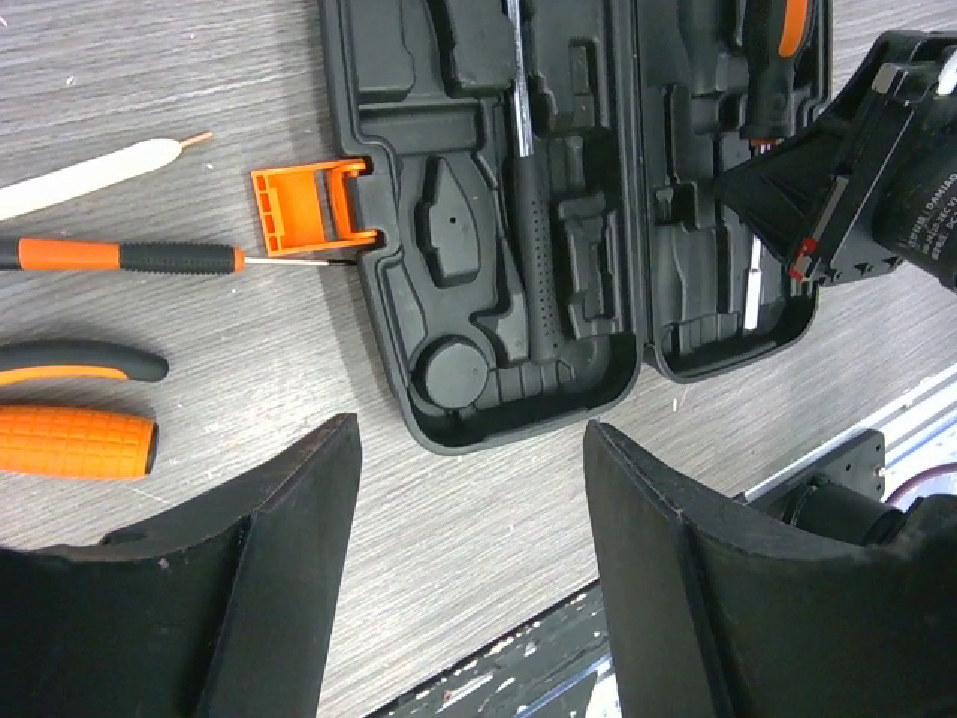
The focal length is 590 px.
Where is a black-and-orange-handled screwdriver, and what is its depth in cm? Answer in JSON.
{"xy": [32, 255], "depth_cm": 21.4}
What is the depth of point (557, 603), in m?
0.385
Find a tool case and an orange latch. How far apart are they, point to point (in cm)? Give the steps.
Tool case: at (636, 81), depth ≈ 29.5 cm
Orange latch: at (287, 190), depth ≈ 25.5 cm
Offset in the image plane ≈ 17.6 cm
Depth offset = 29.5 - 25.5 = 4.0 cm
Straight-line distance = sqrt(offset in the image plane^2 + depth offset^2) = sqrt(17.6^2 + 4.0^2) = 18.0 cm
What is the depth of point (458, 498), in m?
0.333
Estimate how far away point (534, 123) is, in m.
0.291
